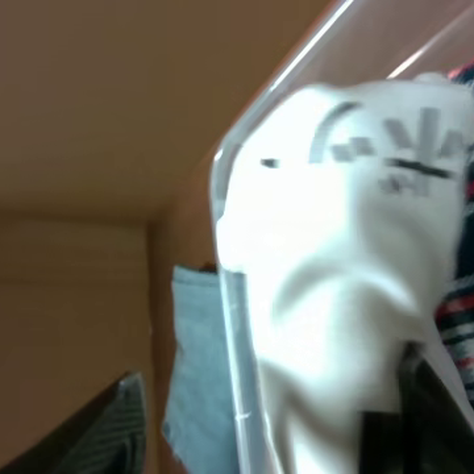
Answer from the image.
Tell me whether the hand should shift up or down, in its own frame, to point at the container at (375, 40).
up

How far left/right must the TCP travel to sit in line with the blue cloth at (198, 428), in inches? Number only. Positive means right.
-3.0

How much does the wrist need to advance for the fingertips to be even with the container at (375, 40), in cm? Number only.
28.6

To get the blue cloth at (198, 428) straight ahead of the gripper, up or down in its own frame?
down

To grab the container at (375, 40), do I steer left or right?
right

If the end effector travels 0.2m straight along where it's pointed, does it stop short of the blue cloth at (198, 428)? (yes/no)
yes

